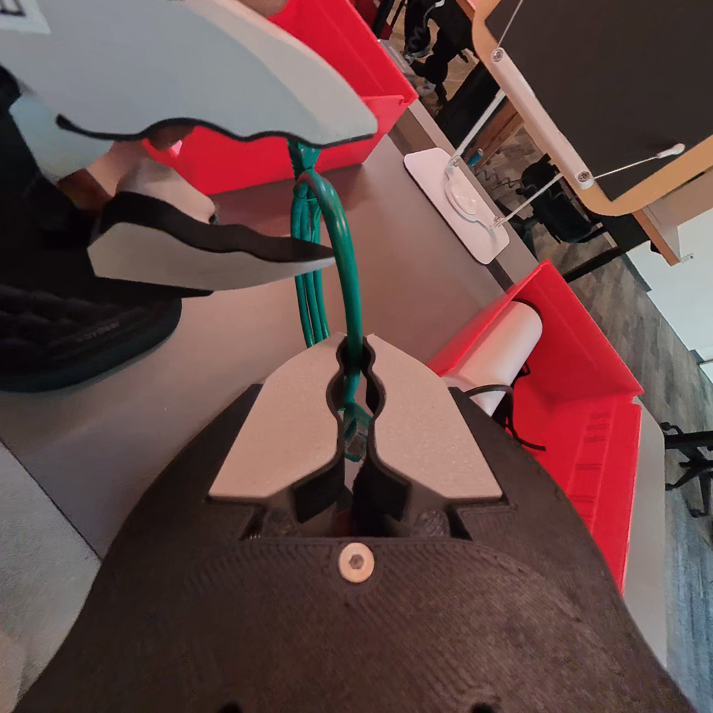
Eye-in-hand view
I want to know how far the black board near x=617, y=77 is from the camera. I need it in centimetres. Use a full sentence.
The range from the camera to the black board near x=617, y=77 is 34.7 centimetres.
whats closer to the camera the red bin near x=586, y=405 or the white roll near x=509, y=339
Use a full sentence.
Comparing how far the red bin near x=586, y=405 and the white roll near x=509, y=339 are from the camera, the nearer is the white roll.
What is the distance between the camera and the grey table near x=405, y=270? I need it in centimetres. Use a full sentence.
The depth at the grey table near x=405, y=270 is 39.3 centimetres.
Guess how far pixel x=619, y=265 is from the lens. I need it in centimetres. Use a full sentence.
The camera is separated from pixel x=619, y=265 by 354.8 centimetres.
Which is more close to camera, pixel x=244, y=332 or pixel x=530, y=138? Use a full sentence.
From the camera's viewpoint, the closer of pixel x=244, y=332 and pixel x=530, y=138 is pixel x=244, y=332.
Depth of pixel x=44, y=276 from the viewer? I need it in centimetres. Use a full sentence.
From the look of it, pixel x=44, y=276 is 10.5 centimetres from the camera.
Estimate the distance from the camera to pixel x=460, y=106. I need it in centimetres. Use a full sentence.
From where the picture was taken, pixel x=460, y=106 is about 173.0 centimetres away.
The black board near x=617, y=77 to the grey table near x=405, y=270, how far? I need it in centimetres. Use a full sentence.
The vector from the black board near x=617, y=77 to the grey table near x=405, y=270 has a length of 32.1 centimetres.
